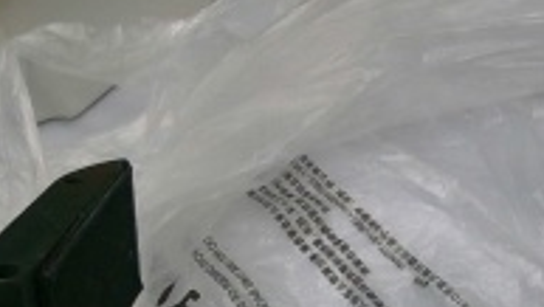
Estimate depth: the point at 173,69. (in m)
0.227 m
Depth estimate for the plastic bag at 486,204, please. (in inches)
8.7 in
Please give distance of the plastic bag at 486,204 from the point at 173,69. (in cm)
12.4 cm
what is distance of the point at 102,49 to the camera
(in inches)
8.9 in
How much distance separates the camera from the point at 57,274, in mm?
71 mm
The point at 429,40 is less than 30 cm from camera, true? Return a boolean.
True
